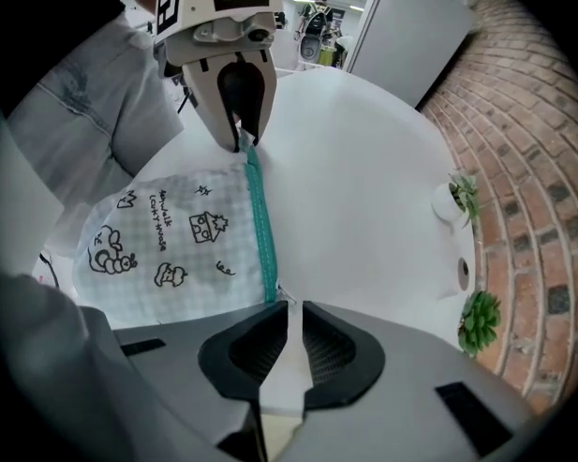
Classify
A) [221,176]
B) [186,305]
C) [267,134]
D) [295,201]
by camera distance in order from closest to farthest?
1. [186,305]
2. [221,176]
3. [295,201]
4. [267,134]

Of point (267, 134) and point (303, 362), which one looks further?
point (267, 134)

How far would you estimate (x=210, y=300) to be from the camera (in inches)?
3.60

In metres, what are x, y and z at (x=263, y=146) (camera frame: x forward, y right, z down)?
(0.167, -0.033, -0.109)

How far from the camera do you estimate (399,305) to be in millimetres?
120

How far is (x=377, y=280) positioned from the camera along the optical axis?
12.7 centimetres

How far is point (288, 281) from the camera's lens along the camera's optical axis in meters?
0.119

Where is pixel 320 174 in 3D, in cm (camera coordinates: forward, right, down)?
(16.1, 3.8, -6.8)

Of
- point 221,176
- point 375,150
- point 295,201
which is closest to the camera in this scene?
point 221,176

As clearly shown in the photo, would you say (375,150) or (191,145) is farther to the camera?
(375,150)

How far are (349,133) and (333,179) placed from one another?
0.123m

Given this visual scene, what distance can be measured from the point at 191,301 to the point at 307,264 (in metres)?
0.099

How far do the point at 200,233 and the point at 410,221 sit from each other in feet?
0.796

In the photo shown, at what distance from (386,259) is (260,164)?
0.179 meters

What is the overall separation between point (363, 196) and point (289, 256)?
0.381 feet

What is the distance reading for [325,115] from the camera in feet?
0.702

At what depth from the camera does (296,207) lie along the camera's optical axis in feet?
0.467

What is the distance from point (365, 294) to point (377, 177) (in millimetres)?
156

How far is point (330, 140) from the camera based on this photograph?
7.36 inches

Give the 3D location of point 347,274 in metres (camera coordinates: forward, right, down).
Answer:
(0.126, 0.055, 0.041)

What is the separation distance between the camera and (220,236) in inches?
4.15

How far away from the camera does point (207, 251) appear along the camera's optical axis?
0.329ft

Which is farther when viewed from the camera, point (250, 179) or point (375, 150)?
point (375, 150)
